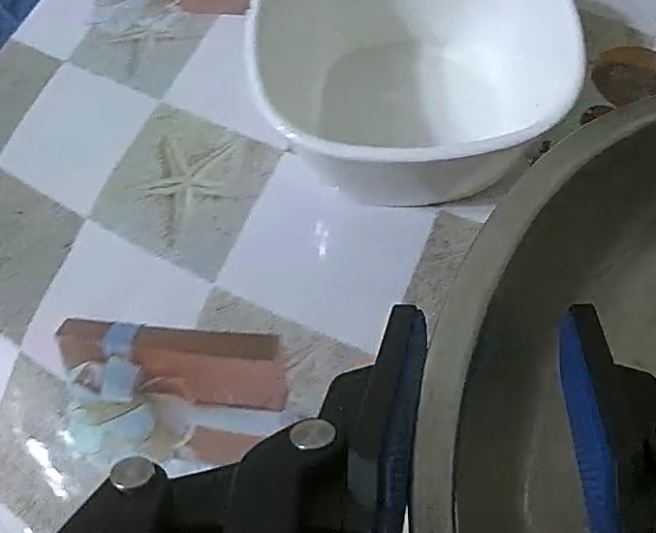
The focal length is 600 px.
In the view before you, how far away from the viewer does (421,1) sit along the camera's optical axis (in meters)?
0.226

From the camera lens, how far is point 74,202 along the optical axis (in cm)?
23.9

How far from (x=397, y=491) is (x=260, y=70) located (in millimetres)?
135

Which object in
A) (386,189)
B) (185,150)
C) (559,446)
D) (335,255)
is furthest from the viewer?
(185,150)

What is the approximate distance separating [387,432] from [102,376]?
0.159 metres

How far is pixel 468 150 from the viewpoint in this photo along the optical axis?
0.159 metres

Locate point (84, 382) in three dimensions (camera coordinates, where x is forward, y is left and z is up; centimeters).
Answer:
(21.2, 9.4, -4.6)

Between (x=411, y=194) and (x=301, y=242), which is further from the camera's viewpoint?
(x=301, y=242)

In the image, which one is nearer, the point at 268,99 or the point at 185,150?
the point at 268,99

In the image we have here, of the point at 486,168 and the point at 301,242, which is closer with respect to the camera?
the point at 486,168

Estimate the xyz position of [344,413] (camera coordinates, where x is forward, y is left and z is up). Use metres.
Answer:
(0.090, -0.002, -0.023)

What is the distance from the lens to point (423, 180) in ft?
0.600

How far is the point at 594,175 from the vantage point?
0.409 feet

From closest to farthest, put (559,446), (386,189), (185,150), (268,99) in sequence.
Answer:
(559,446), (268,99), (386,189), (185,150)

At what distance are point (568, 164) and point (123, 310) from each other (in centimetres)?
16.9

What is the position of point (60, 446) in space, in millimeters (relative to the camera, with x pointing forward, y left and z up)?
(205, 105, -70)

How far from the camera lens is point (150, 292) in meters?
0.222

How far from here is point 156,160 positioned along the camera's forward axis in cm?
24.1

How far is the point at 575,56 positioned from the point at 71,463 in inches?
8.98

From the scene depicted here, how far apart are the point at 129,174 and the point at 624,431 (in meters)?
0.215

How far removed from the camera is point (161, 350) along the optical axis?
214 mm

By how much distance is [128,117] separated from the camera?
0.250 m

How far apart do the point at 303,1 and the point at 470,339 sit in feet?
0.514
